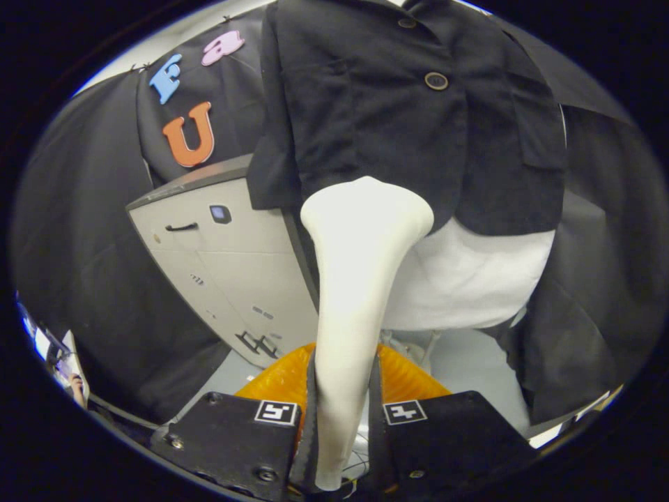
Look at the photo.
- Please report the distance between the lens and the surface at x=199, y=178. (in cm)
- 31.0 centimeters
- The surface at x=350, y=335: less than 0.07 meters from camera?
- No
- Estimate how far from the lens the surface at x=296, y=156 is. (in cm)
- 25.0 centimeters
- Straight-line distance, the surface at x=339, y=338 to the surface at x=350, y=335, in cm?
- 0.6 centimeters
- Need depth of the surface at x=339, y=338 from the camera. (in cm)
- 10.9 centimeters
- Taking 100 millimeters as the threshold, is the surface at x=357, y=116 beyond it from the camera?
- Yes
